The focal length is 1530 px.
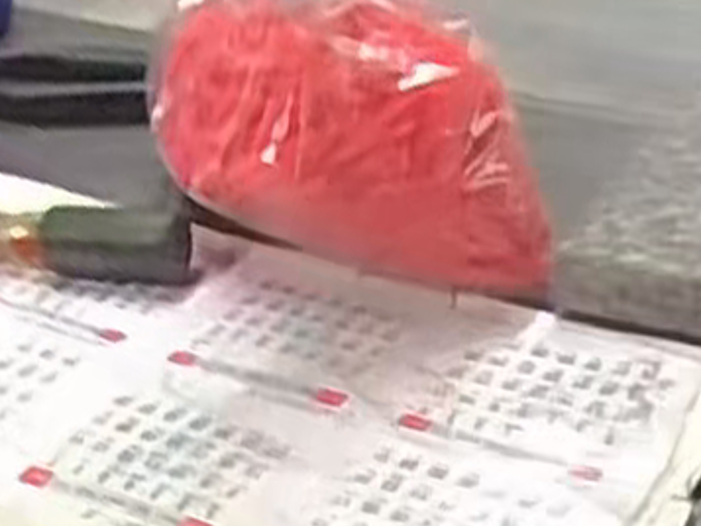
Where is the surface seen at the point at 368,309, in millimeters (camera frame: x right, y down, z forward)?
(6, 15, 504)

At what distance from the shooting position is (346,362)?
0.475 m

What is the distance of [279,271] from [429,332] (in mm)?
62

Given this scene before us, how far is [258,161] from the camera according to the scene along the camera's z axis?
0.485 metres

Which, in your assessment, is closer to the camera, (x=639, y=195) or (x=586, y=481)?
(x=586, y=481)

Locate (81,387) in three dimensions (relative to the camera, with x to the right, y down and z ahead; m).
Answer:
(-0.080, 0.037, 0.458)

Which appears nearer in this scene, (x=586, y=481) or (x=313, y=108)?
(x=586, y=481)

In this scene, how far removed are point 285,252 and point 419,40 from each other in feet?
0.300

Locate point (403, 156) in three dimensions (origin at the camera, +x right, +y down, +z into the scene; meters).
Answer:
(0.016, -0.032, 0.470)

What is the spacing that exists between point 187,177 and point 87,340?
0.068 m

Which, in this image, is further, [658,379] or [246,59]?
[246,59]

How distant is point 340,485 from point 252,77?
0.152 metres

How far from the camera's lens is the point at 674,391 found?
44.6 centimetres

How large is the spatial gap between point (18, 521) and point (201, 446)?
5.5 cm

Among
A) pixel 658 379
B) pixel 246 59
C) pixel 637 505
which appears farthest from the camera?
pixel 246 59

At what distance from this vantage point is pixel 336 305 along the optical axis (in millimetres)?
505

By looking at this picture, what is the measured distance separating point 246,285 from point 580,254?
0.114 metres

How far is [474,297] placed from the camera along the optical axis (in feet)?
1.638

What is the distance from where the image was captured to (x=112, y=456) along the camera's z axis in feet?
1.409

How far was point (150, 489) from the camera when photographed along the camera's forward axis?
16.38 inches

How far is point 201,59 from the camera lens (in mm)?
519

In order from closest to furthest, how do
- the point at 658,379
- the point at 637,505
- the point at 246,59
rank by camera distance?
the point at 637,505 < the point at 658,379 < the point at 246,59

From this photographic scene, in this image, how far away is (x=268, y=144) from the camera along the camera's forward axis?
1.591 feet
